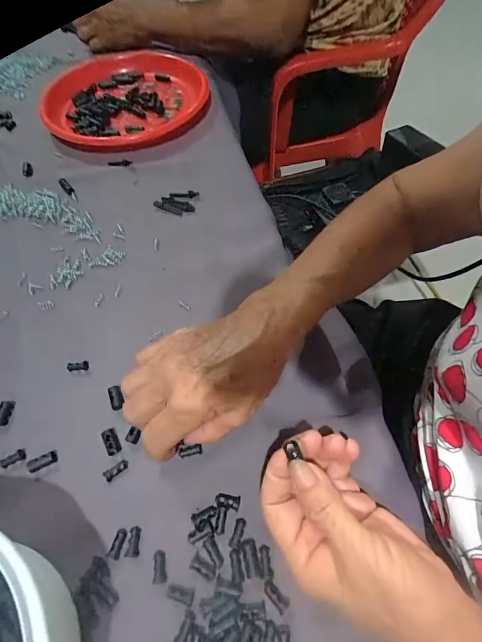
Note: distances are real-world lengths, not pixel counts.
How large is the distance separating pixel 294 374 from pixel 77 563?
0.19 metres

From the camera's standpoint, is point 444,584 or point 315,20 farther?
point 315,20

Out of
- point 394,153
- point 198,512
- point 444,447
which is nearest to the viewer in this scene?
point 198,512

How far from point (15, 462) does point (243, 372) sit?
19.1 cm

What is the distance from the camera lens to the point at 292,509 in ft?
0.71

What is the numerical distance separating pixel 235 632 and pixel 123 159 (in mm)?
471

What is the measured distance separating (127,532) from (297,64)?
64.6 centimetres

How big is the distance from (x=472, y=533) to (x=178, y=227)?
0.37 m

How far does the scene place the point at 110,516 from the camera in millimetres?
256

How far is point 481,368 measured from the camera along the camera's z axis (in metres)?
0.24

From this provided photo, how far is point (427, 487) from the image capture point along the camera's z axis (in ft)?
1.00

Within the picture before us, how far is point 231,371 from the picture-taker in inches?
8.80

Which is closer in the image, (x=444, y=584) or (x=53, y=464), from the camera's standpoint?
(x=444, y=584)

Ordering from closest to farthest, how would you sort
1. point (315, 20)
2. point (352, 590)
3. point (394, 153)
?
point (352, 590)
point (315, 20)
point (394, 153)

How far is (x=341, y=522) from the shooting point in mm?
193

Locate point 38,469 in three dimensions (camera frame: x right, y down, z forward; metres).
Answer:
(-0.148, 0.108, 0.272)

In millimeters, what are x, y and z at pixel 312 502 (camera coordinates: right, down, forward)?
(38, 97, 201)

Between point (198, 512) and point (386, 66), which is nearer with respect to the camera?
point (198, 512)

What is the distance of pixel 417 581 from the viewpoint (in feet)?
0.60

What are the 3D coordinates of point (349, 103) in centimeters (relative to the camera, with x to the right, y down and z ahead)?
(21.1, -42.3, 72.7)

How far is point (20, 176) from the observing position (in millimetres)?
451

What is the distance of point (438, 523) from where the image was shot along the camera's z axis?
0.29 meters

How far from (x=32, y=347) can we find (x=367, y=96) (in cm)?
74.4
